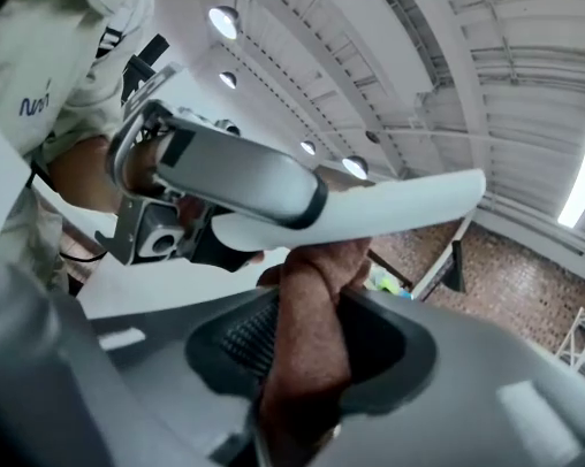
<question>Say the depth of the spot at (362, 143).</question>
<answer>3880 mm</answer>
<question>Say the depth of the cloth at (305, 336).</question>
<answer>78 mm</answer>
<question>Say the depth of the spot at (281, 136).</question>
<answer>5616 mm</answer>
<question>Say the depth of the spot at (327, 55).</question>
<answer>1812 mm</answer>
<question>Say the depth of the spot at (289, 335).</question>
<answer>80 mm</answer>
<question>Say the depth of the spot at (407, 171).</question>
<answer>3342 mm</answer>
